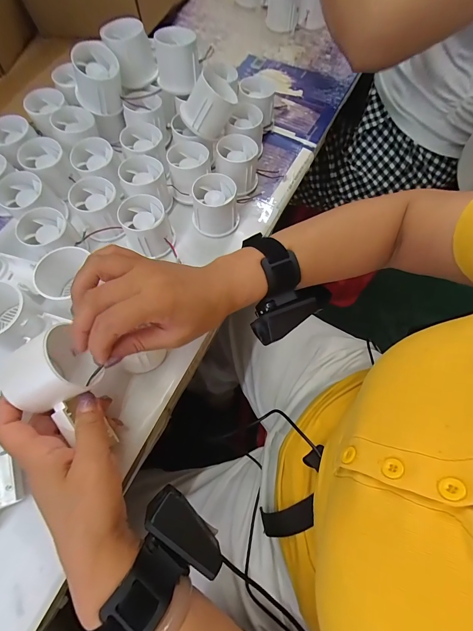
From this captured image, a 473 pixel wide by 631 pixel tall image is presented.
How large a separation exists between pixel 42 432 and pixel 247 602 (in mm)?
311

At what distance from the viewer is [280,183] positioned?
1.336ft

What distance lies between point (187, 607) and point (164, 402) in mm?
154

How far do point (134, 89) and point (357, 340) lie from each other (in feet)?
1.601

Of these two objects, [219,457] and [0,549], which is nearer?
[0,549]

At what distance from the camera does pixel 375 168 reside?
2.096 feet

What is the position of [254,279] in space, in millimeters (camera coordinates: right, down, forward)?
(16, -32, 268)

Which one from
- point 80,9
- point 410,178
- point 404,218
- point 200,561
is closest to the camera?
point 200,561

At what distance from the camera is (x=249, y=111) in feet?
1.320

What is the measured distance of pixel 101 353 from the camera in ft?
0.736

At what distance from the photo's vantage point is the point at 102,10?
46.3 cm

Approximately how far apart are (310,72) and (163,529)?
2.207 feet

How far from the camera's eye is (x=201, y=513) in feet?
1.376

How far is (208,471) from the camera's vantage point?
1.556 feet

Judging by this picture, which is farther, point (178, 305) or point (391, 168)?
point (391, 168)

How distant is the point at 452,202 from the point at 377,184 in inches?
17.27

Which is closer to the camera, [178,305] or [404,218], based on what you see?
[178,305]

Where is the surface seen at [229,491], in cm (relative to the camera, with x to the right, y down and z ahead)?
(-1.1, 25.6, 43.4)

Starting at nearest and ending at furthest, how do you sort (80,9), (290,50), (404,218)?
(404,218)
(80,9)
(290,50)

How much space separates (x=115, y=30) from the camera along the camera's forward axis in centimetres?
37.7

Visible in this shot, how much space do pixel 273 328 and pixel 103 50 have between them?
1.258ft

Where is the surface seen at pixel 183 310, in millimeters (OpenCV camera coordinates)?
(-41, -4, 232)

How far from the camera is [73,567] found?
0.197m
